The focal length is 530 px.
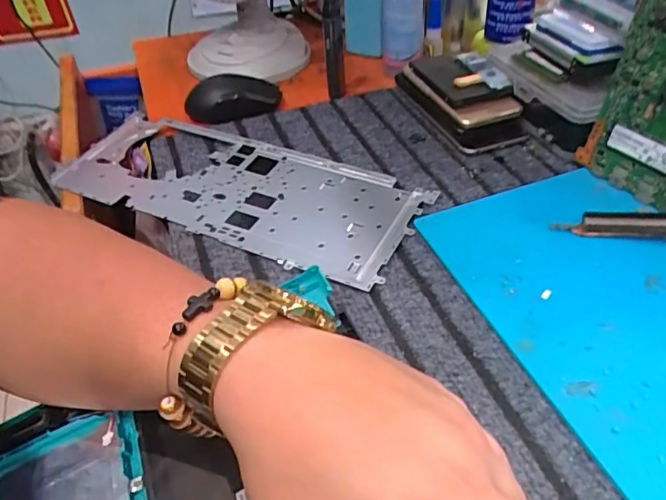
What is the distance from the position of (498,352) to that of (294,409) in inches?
7.10

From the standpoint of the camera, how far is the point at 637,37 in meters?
0.412

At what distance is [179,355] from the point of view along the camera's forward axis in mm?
226

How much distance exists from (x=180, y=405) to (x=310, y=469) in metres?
0.077

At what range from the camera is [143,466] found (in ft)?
0.944

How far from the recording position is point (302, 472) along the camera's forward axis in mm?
188

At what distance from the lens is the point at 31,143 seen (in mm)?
1409

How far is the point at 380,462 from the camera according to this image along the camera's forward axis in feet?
0.611

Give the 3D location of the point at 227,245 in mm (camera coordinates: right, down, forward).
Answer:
(-85, -4, 431)

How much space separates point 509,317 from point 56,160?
4.449 feet

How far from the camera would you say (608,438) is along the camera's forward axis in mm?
280

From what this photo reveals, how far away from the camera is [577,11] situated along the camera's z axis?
1.585ft

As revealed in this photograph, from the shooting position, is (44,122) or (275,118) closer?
(275,118)

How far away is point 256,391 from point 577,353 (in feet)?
0.711

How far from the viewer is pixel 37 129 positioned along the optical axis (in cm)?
139.1

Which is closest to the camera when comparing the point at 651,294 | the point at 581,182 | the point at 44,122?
the point at 651,294

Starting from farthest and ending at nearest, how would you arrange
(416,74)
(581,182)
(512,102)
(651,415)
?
1. (416,74)
2. (512,102)
3. (581,182)
4. (651,415)

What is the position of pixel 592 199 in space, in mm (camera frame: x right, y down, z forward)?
(216, -42, 424)

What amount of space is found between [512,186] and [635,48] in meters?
0.146

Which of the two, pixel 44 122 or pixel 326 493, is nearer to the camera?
pixel 326 493

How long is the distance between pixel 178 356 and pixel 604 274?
11.80 inches

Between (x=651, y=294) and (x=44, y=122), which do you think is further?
(x=44, y=122)

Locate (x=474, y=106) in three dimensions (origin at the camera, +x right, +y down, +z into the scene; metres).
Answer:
(0.141, -0.143, 0.515)
